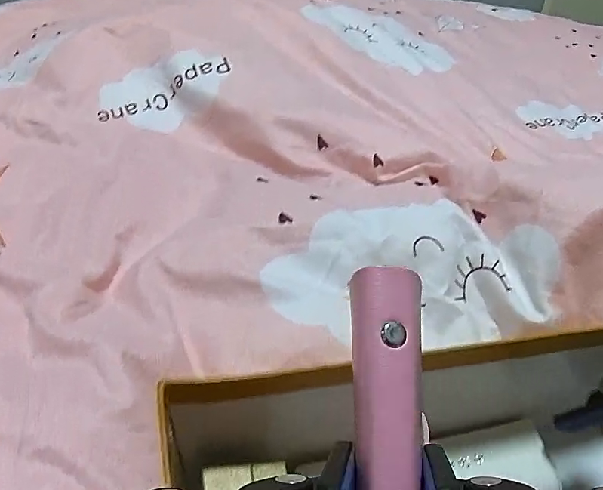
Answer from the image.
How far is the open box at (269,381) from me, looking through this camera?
0.243 metres

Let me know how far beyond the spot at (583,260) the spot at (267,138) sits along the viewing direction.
0.177 metres

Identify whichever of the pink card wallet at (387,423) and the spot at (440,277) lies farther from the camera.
the spot at (440,277)

